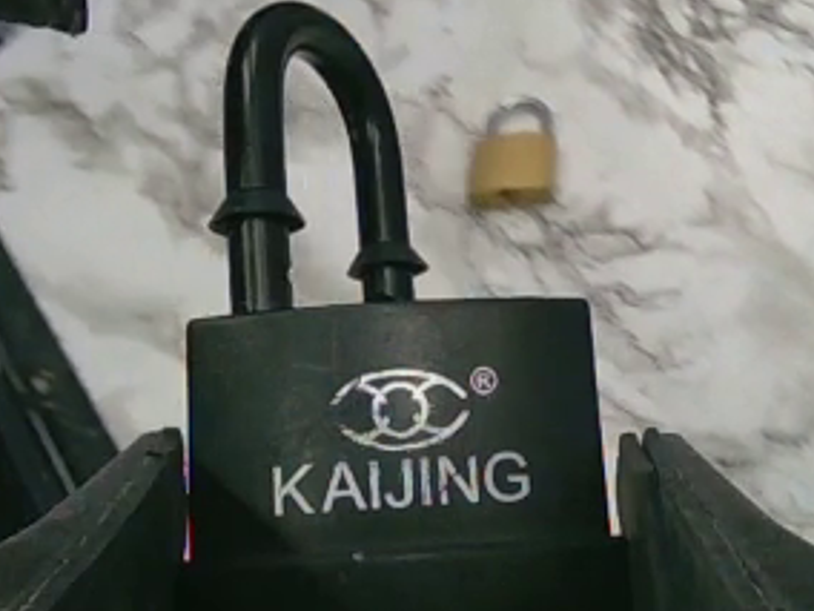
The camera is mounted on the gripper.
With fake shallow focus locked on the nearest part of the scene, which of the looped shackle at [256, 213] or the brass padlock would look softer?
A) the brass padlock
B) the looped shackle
A
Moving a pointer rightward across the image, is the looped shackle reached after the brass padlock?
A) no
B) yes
A
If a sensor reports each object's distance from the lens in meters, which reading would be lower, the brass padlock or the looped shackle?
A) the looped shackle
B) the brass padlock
A
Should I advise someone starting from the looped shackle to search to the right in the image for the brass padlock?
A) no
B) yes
B
